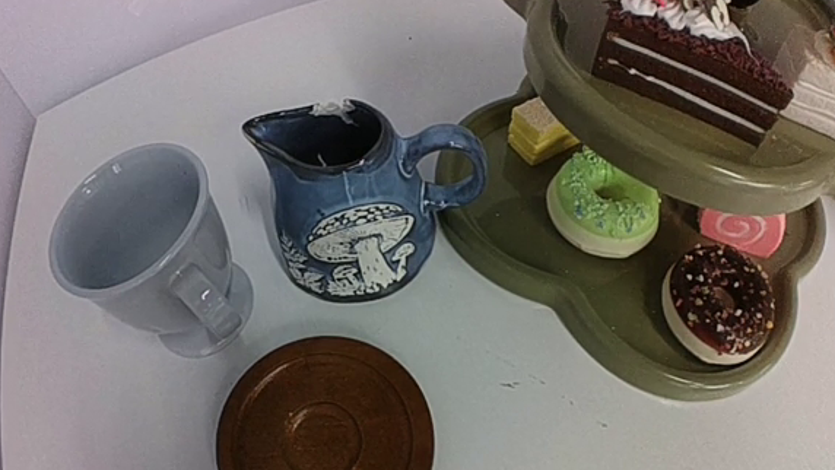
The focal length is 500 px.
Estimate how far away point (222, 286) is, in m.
0.232
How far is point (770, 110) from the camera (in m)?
0.141
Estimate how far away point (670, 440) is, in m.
0.231
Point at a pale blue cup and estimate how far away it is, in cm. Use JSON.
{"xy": [137, 245], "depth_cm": 23.3}
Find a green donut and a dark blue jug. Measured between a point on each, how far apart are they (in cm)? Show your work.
Green donut: pixel (602, 202), depth: about 25.8 cm
Dark blue jug: pixel (352, 202), depth: about 22.5 cm
Gap across the image: about 13.1 cm
Depth gap = 25.8 - 22.5 = 3.3 cm
Distance = sqrt(gap across the image^2 + depth gap^2) = sqrt(13.1^2 + 3.3^2) = 13.5 cm
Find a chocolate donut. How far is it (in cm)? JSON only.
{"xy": [718, 301], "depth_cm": 22.9}
